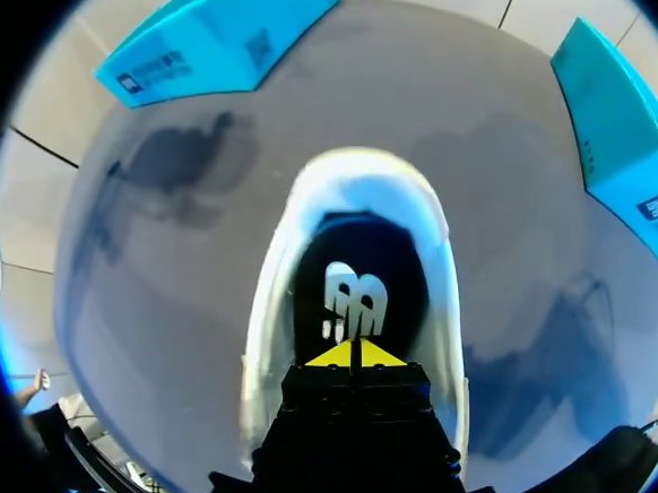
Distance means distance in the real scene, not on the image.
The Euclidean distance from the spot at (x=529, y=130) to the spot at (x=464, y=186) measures 0.132 m.
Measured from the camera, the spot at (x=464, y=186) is 0.172 m away.
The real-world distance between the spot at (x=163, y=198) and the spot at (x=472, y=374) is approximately 0.352 m.
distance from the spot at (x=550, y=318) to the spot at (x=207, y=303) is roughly 0.312 m
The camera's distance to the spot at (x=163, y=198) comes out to 0.222 m.
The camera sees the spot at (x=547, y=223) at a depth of 0.152 m.
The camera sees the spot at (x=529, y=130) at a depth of 0.169 m.
